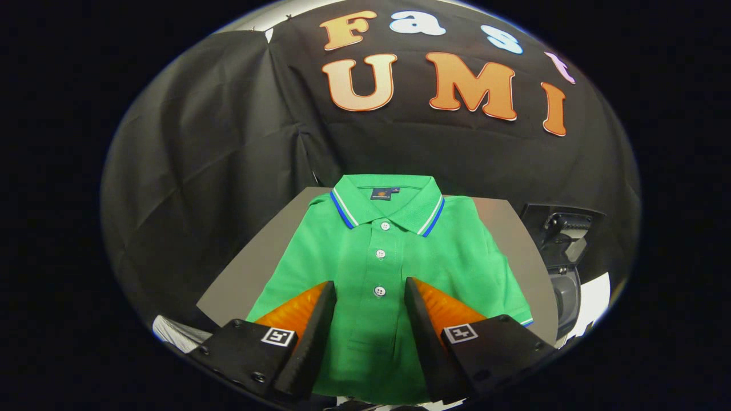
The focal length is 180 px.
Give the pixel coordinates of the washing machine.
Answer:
[562, 251]

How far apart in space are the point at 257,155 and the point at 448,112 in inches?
31.32

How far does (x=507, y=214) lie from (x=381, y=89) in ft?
2.275

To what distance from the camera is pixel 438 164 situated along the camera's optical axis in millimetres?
774

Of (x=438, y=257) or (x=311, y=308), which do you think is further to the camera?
(x=438, y=257)

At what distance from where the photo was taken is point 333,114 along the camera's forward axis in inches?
28.51

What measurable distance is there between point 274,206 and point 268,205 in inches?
1.59

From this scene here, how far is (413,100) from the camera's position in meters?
0.606

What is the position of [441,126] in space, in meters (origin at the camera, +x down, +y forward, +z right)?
(-0.394, 0.653, 0.293)

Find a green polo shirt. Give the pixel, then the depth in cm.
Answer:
[394,251], 18.6 cm

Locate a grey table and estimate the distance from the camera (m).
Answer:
[257,268], 0.187 m

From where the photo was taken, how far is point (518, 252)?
7.23 inches

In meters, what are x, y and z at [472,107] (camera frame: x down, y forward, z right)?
(-0.476, 0.551, 0.417)

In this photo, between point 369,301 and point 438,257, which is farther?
point 438,257

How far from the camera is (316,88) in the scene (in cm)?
63.5

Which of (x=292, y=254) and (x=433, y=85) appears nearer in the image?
(x=292, y=254)

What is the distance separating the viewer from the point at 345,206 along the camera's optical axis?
25.4 cm

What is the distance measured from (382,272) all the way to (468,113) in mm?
768

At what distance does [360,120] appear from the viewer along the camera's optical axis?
0.725m

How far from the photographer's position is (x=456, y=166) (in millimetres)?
753
